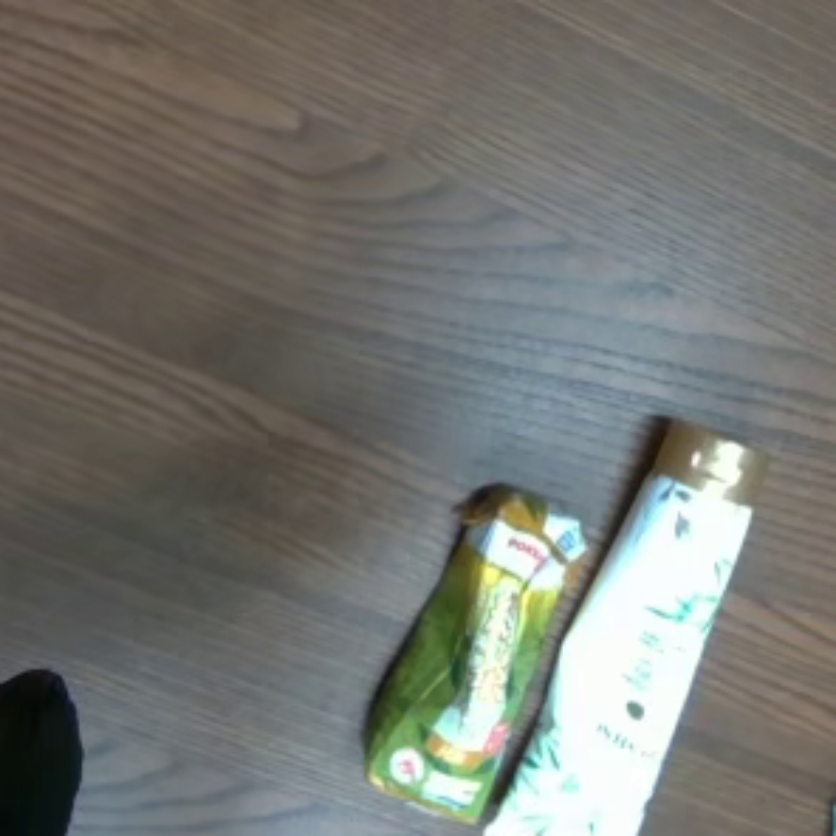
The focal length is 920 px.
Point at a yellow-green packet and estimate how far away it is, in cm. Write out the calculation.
Pixel: (456, 690)
Edge pixels: (412, 800), (530, 494)
Span in pixels = sqrt((530 - 412)**2 + (800 - 494)**2) = 328 px
Actual span ~ 13.6 cm
Depth = focal length * actual span / span in pixels = 920 * 13.6 / 328 = 38.1 cm
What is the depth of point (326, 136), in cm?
40.5
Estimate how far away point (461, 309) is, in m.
0.42
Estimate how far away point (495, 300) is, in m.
0.42
